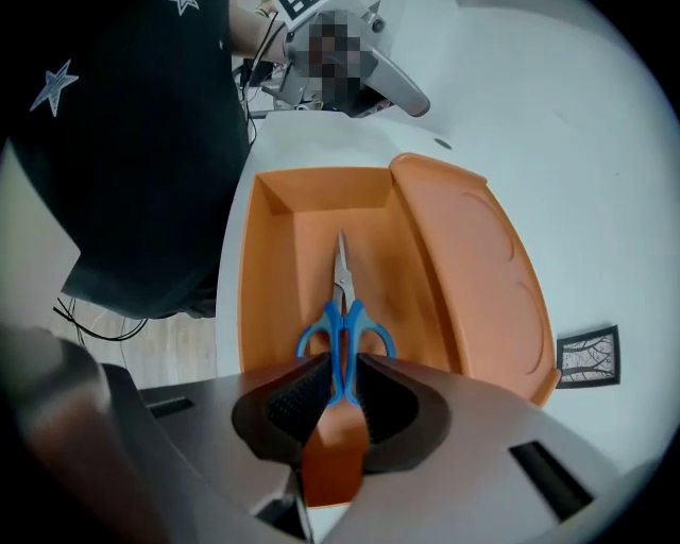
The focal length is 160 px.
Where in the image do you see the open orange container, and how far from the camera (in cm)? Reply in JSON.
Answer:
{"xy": [271, 276], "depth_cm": 16.2}

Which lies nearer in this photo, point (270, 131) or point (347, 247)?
point (347, 247)

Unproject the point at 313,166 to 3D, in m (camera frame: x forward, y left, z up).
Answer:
(0.250, 0.048, 0.183)

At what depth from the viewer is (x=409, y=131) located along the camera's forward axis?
41.7 cm

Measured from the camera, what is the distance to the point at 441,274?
114 millimetres

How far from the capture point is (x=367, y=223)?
19.5cm

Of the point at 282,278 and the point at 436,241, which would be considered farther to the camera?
the point at 282,278

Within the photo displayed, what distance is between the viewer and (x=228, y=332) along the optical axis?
135 millimetres

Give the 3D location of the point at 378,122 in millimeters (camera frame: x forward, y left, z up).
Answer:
(405, -121, 482)

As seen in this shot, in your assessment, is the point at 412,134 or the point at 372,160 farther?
the point at 412,134

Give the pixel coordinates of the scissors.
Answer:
(342, 319)

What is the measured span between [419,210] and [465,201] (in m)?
0.089

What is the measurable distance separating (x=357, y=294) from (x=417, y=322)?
0.071 meters

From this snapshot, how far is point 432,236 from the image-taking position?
127mm

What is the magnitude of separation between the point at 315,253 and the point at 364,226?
2.78 inches

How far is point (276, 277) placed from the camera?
16.2 centimetres

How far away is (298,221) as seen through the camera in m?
0.188

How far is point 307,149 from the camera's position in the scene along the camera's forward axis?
0.271 m

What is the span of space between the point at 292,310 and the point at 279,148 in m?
0.313
